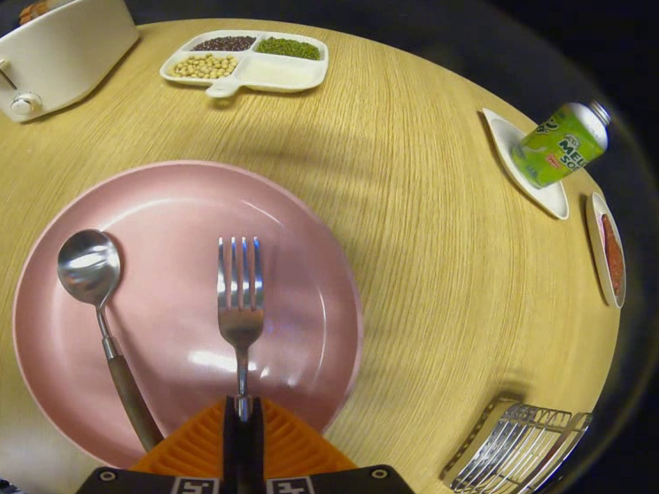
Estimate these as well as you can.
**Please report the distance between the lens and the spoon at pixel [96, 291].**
128 millimetres

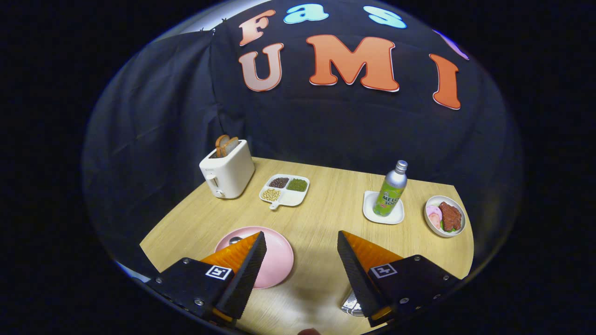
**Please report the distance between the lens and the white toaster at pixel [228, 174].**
464 millimetres

